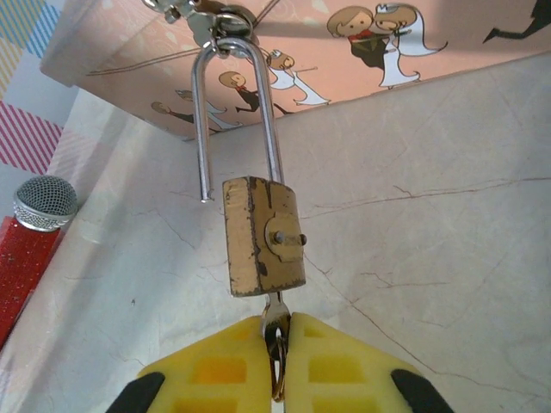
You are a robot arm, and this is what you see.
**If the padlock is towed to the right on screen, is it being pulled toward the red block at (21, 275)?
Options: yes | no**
no

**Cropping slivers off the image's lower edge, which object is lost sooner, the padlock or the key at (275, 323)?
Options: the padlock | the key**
the key

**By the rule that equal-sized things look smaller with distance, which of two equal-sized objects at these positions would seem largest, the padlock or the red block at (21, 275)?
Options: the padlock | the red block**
the padlock

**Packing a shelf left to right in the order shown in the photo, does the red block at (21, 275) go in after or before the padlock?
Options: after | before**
before

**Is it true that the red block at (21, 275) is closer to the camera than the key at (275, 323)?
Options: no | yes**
no

